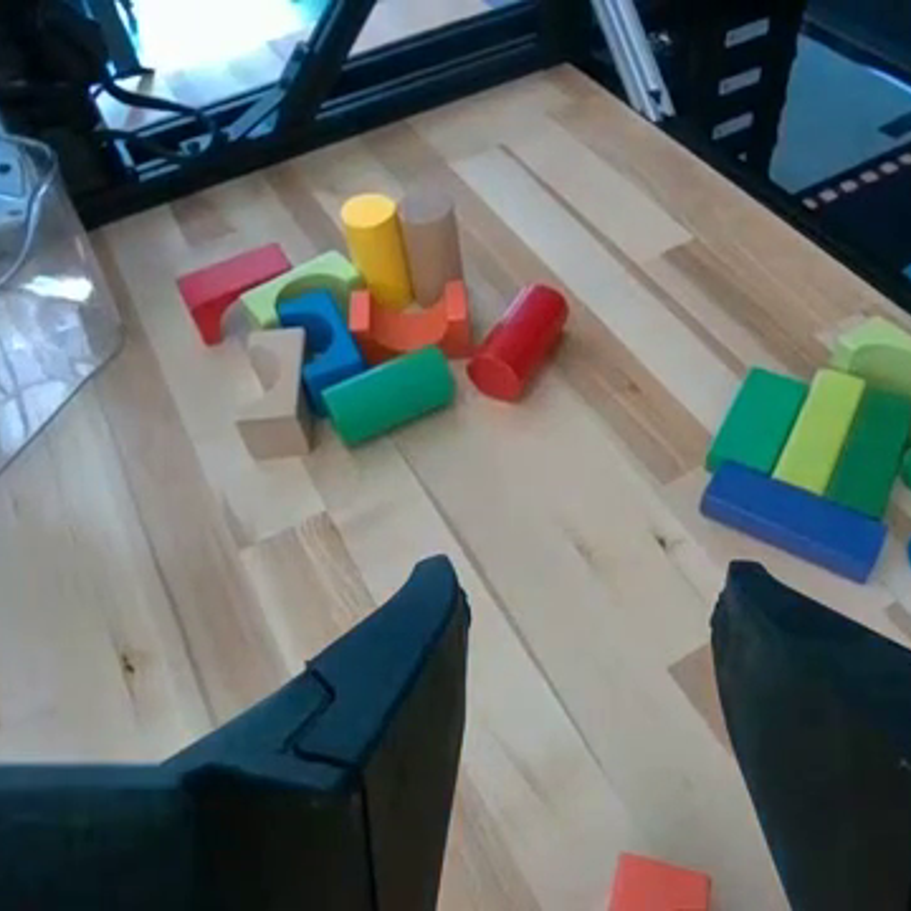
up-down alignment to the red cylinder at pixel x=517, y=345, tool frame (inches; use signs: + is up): -1.1
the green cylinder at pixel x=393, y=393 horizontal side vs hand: left
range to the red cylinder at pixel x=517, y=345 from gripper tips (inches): 12.2
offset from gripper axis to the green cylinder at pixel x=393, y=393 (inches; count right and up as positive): -2.7, -1.9
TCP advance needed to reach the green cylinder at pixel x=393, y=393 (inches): 11.3
